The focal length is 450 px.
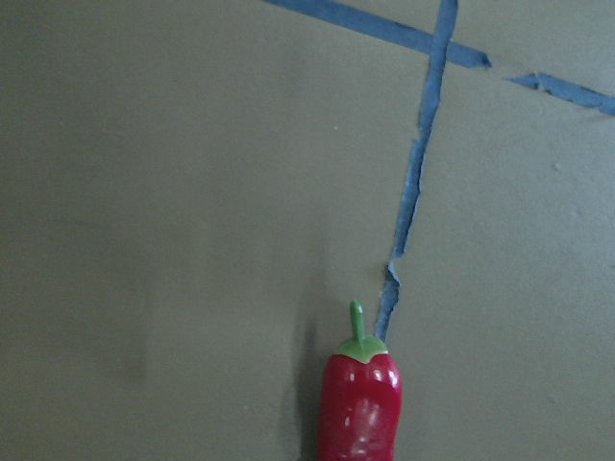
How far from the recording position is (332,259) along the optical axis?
20.7cm

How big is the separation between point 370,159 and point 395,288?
0.206 feet

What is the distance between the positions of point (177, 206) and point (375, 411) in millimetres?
116

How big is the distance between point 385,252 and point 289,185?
5.6cm

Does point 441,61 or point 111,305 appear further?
point 441,61

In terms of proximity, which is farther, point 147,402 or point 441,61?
point 441,61

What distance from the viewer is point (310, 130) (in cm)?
20.3

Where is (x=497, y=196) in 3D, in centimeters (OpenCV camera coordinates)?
(9.7, -1.9, 22.9)

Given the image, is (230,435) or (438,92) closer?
(230,435)

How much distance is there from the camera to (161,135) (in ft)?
0.61

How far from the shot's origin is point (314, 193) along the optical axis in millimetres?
204

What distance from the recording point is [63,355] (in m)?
0.18

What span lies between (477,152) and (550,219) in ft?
0.19

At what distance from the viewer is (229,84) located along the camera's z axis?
0.634ft

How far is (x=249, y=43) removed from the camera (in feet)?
0.64

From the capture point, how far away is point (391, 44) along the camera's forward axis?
21.2 cm

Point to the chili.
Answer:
[361, 407]

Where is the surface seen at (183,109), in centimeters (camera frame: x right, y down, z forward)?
(-5.3, -5.2, 18.8)
